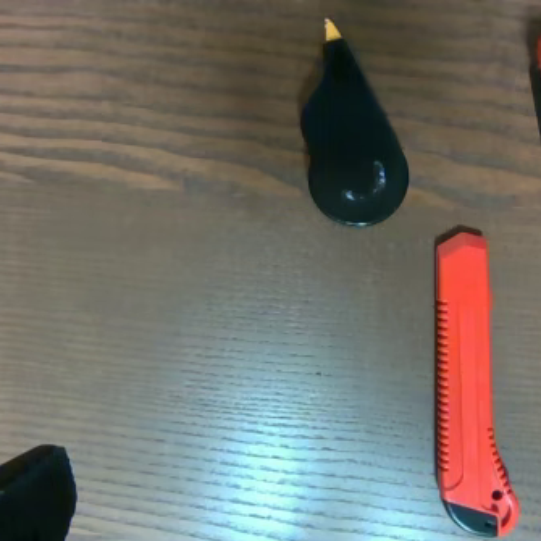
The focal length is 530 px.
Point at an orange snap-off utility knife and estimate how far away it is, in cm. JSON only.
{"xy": [478, 494], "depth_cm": 25.3}
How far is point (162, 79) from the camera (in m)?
0.258
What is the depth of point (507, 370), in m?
0.265
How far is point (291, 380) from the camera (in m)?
0.267
